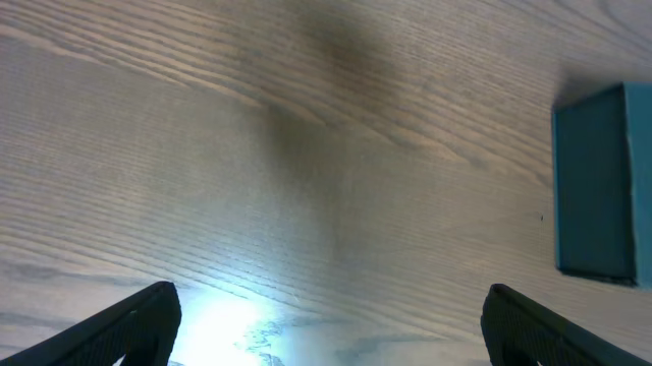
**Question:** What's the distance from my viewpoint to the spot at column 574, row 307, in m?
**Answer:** 0.36 m

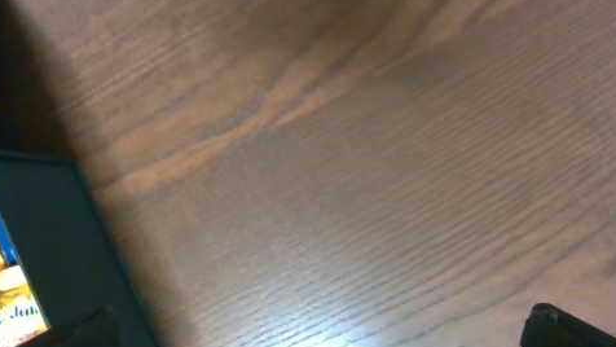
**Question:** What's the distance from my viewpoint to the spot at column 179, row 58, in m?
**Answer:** 0.30 m

